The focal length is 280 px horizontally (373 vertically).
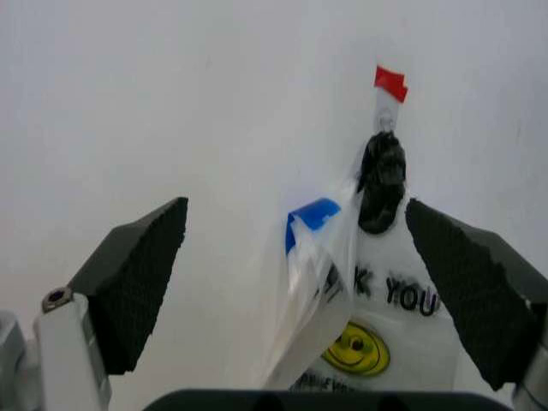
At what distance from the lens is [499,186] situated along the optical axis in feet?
1.65

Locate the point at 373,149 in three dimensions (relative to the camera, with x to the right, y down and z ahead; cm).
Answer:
(15.4, -6.6, 42.4)

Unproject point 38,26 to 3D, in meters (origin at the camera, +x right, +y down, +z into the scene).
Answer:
(-0.296, -0.171, 0.348)

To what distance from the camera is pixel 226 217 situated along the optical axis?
0.42 meters

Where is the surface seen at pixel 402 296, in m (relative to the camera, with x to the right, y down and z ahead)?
(0.204, 0.106, 0.435)

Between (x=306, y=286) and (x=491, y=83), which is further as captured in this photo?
(x=491, y=83)

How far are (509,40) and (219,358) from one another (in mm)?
632

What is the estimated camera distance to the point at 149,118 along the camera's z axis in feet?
1.26

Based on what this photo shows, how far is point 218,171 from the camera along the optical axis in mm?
407

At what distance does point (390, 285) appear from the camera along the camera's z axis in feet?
1.44

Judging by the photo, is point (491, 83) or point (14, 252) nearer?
point (14, 252)

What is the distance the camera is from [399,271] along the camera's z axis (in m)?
0.44

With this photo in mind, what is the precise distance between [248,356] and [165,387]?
131mm

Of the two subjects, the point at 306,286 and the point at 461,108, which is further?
the point at 461,108

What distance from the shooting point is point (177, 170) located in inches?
15.63

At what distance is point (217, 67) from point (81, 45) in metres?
0.17

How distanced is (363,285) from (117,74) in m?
0.43

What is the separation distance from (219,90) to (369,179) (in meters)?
0.24

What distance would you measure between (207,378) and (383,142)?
1.273 feet

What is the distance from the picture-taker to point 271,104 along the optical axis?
0.41 meters

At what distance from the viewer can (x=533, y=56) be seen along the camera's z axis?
491 mm
